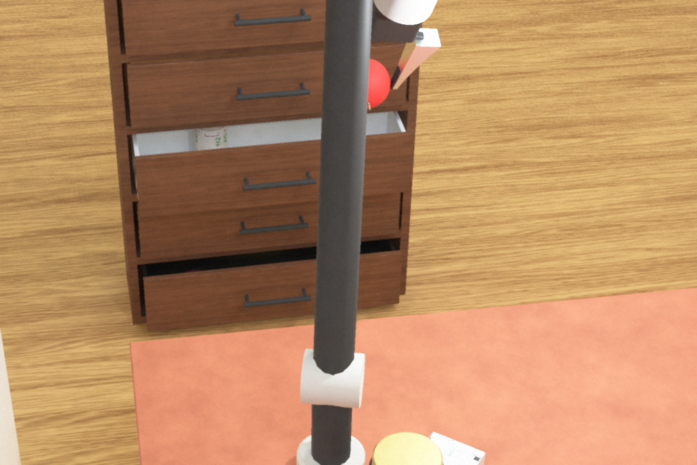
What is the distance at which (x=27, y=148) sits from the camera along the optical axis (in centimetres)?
357.2

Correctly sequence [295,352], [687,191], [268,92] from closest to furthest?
[295,352], [268,92], [687,191]

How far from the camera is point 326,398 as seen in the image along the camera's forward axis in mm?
1677

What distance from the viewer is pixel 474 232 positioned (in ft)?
10.97

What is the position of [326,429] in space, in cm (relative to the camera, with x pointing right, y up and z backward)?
(-2.6, -23.0, -171.6)

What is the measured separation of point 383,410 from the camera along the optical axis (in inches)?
74.13

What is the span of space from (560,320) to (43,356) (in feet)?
4.30

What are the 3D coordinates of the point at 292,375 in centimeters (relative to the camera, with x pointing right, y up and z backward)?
(-7.3, -18.9, -193.0)

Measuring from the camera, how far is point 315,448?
174.7 centimetres

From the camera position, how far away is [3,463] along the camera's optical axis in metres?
1.81

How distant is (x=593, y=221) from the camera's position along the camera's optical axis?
338.8 cm

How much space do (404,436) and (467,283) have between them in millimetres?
1545

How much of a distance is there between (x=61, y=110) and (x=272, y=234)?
38.90 inches

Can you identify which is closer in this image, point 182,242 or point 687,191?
point 182,242

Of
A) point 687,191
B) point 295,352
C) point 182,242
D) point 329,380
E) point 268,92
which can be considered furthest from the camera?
point 687,191

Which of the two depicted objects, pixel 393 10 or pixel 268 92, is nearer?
pixel 393 10

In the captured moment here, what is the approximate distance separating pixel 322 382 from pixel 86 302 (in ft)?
5.03

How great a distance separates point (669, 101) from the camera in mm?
3823

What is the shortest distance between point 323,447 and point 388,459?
0.12 m

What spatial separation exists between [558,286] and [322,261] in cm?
165.9

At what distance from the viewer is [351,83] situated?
4.939 ft

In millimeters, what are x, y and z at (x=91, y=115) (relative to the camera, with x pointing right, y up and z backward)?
(-648, 294, -3697)
